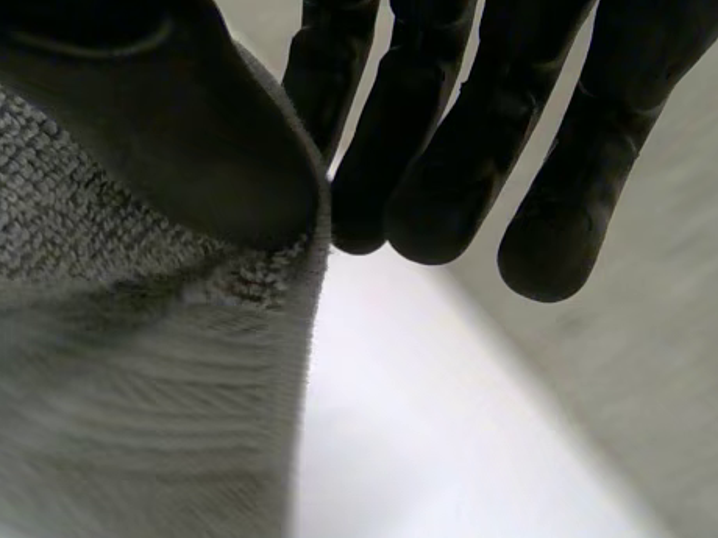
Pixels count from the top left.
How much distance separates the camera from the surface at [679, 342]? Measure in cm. I'd say 54.1 centimeters.
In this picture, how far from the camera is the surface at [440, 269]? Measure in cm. That's 67.1 centimeters.
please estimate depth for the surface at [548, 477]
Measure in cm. It's 54.9 centimeters away.
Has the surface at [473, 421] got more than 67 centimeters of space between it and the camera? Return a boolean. False
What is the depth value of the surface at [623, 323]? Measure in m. Its depth is about 0.565 meters.
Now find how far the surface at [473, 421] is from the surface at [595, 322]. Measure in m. I get 0.154 meters.
